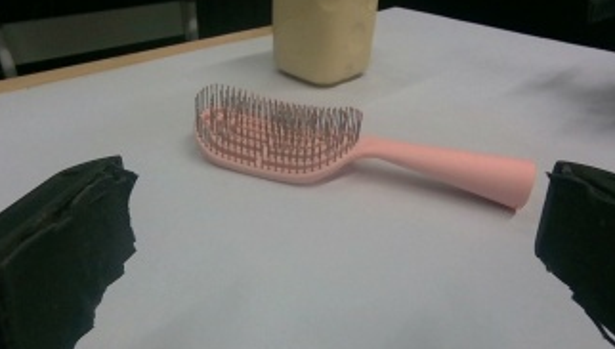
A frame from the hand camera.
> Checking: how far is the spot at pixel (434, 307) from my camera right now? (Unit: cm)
19.5 cm
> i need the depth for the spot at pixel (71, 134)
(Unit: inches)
12.2 in
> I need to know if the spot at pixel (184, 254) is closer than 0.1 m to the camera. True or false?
false
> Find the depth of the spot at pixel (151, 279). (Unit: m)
0.198 m
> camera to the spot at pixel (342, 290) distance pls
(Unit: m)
0.200 m
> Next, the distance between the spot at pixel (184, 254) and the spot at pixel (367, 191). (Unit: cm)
12.0 cm
